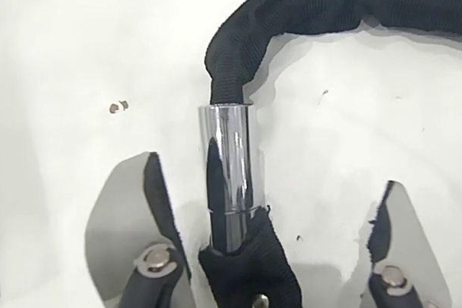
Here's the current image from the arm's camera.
real length of the chrome cylinder: 5 centimetres
the chrome cylinder camera distance: 12 centimetres
